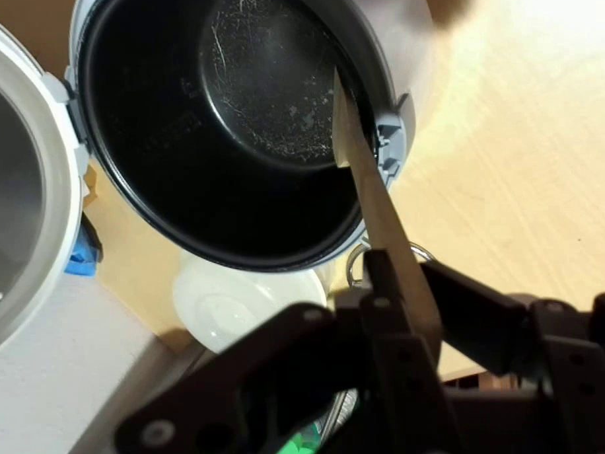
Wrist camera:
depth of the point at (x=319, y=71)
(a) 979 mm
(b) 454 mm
(b) 454 mm
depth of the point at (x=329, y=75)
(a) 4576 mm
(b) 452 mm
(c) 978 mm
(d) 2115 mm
(b) 452 mm
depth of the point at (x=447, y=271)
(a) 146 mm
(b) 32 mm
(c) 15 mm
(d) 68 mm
(a) 146 mm
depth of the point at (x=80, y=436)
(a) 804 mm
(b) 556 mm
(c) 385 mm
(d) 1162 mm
(a) 804 mm
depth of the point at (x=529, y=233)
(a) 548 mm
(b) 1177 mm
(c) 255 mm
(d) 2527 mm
(a) 548 mm
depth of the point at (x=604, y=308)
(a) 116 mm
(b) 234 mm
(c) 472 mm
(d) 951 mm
(a) 116 mm
